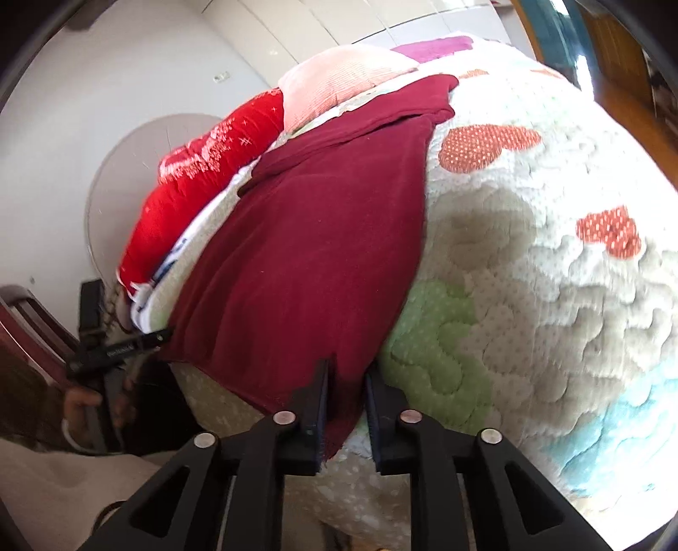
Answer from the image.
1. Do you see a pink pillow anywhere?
yes
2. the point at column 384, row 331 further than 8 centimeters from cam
yes
